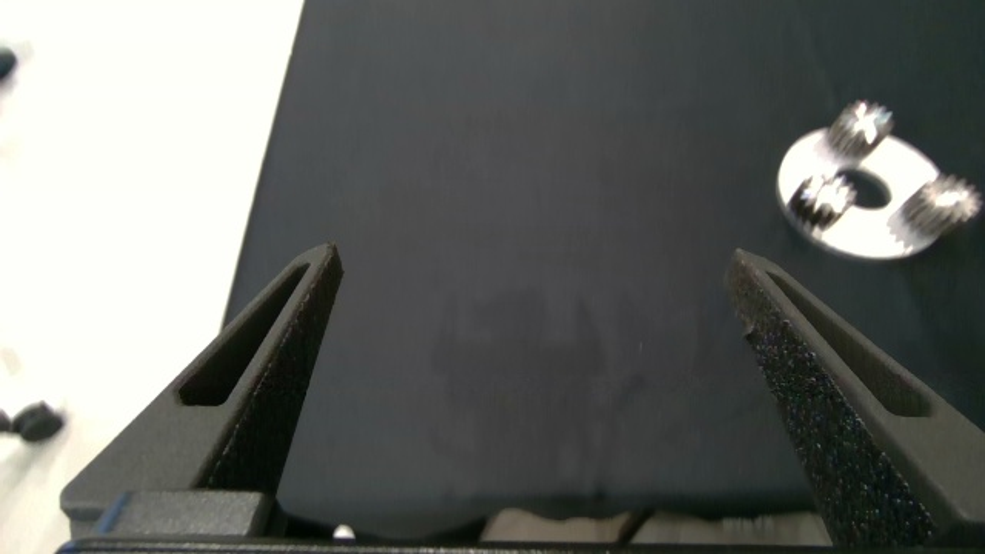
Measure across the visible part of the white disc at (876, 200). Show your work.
Physical size ≈ 14.3 cm
Edge pixels: (806, 136), (926, 245)
Size in pixels = √((926 - 806)² + (245 - 136)²) = 162 px
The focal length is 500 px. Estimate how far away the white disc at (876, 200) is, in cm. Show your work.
Distance = focal length · physical size / size in pixels = 500 · 14.3 / 162 = 44.1 cm
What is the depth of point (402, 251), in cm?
46.4
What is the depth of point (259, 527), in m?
0.064
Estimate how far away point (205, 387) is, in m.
0.082
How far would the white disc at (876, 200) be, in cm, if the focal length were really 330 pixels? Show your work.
Distance = focal length · physical size / size in pixels = 330 · 14.3 / 162 = 29.1 cm
